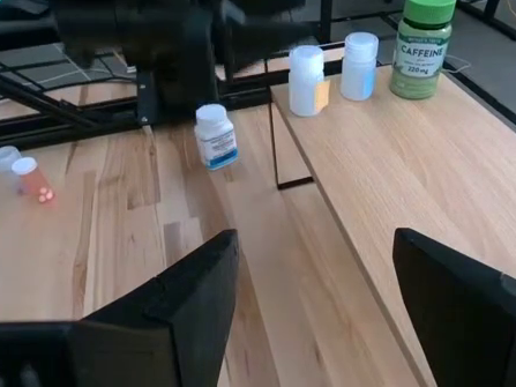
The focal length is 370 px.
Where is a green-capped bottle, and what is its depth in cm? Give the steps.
Pixel: (424, 28)
Edges: (397, 40), (446, 47)
Span in the image = sqrt((446 - 397)^2 + (47 - 40)^2) = 49 px
Real span: about 4.6 cm
Distance from the camera = focal length * real span / span in the image = 370 * 4.6 / 49 = 34.7 cm
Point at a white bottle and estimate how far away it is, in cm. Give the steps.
Pixel: (363, 42)
Edges: (356, 100), (362, 32)
Span in the image = sqrt((362 - 356)^2 + (100 - 32)^2) = 68 px
Real span: about 6.5 cm
Distance from the camera = focal length * real span / span in the image = 370 * 6.5 / 68 = 35.4 cm
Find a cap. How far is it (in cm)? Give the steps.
Pixel: (430, 4)
Edges: (404, 6), (454, 6)
Span in the image = 454 - 404 = 50 px
Real span: about 4.2 cm
Distance from the camera = focal length * real span / span in the image = 370 * 4.2 / 50 = 31.1 cm
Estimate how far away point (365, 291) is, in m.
0.39
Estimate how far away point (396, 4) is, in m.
3.09
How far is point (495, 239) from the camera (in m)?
0.26
